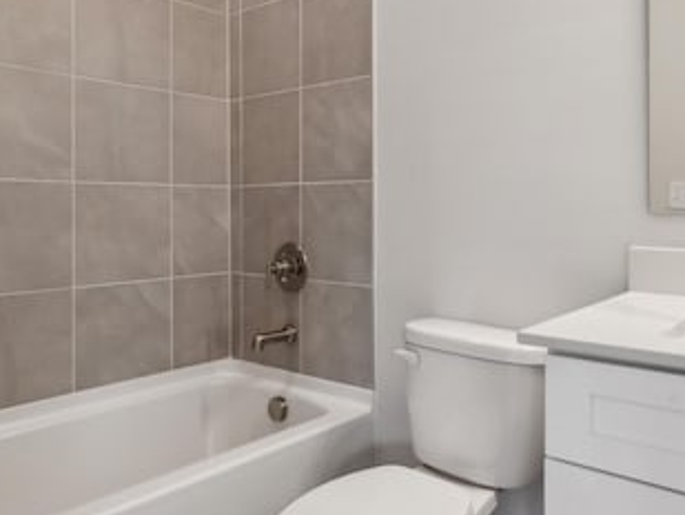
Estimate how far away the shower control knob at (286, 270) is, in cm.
201.8
